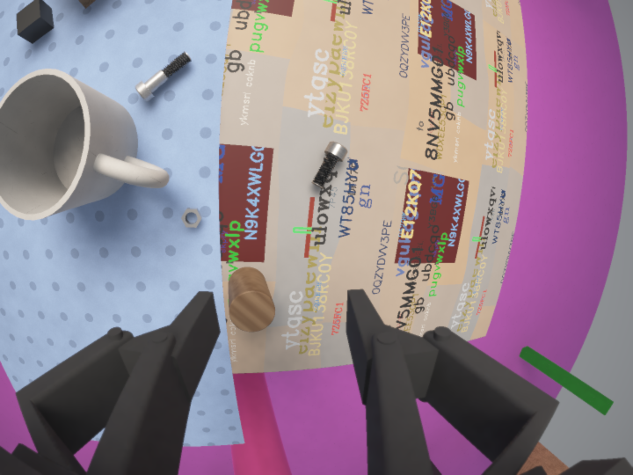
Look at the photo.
**Question:** Compute the depth of the mug at pixel column 57, row 147 in camera coordinates. Answer in a sentence.
**Answer:** The distance between the camera and the mug at pixel column 57, row 147 comes out to 14.4 cm.

**Question:** Depth of the bolt at pixel column 330, row 162 from the viewer? Answer in a sentence.
**Answer:** Looking through the camera, the bolt at pixel column 330, row 162 is about 20.3 cm away.

**Question:** I'd like to know the distance between the cylinder at pixel column 250, row 300 and the nut at pixel column 187, row 222. Answer in a sentence.
**Answer:** From the cylinder at pixel column 250, row 300 to the nut at pixel column 187, row 222 it is 7.2 cm.

